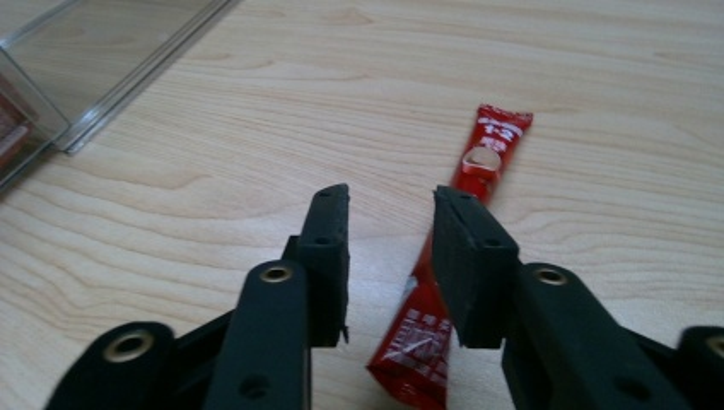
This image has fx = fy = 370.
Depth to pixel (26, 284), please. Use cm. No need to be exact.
15 cm.
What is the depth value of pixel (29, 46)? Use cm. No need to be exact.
Roughly 27 cm from the viewpoint.
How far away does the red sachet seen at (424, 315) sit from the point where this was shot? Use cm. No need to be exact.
It's about 12 cm away.
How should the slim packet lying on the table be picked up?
Grip it gently across its narrow width near the middle, so the wrapper doesn't tear or burst.
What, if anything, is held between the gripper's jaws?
The gripper's jaws are open and hold nothing.
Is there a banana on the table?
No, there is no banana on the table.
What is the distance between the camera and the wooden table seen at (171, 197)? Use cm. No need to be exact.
18 cm.
